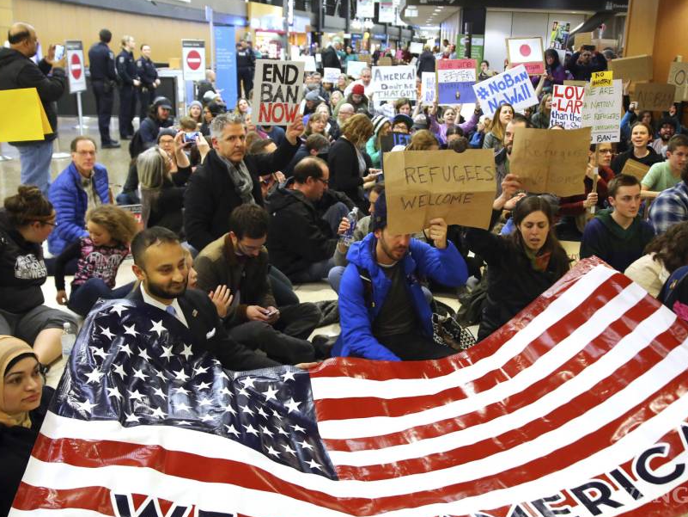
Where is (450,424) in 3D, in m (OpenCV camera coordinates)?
(0.43, 0.67, 3.04)

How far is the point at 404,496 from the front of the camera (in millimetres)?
2625

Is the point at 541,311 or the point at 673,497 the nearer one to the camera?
the point at 673,497

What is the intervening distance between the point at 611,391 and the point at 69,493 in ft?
6.70

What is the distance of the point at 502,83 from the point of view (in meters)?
8.81

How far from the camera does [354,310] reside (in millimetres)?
4036

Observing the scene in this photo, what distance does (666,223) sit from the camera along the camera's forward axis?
573 centimetres

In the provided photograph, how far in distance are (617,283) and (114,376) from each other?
7.22ft

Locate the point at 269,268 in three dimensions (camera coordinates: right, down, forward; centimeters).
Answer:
(-58, 8, 584)

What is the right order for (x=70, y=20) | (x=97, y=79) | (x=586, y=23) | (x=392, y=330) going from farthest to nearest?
(x=586, y=23), (x=70, y=20), (x=97, y=79), (x=392, y=330)

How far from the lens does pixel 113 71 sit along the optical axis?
1604 cm

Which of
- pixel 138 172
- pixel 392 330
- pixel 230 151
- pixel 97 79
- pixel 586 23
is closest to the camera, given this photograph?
pixel 392 330

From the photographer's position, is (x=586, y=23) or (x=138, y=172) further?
(x=586, y=23)

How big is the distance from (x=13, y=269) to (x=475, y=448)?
3.29 m

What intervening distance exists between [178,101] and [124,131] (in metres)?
4.40

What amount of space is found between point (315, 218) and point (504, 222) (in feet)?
6.33

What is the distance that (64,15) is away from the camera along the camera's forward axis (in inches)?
863

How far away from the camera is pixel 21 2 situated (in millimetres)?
19530

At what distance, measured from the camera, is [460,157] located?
3733mm

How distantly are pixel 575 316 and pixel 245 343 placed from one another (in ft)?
7.26

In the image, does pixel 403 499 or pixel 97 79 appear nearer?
pixel 403 499

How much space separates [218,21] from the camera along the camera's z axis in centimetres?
3423

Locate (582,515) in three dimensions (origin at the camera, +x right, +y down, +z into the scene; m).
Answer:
(0.78, 0.84, 2.46)
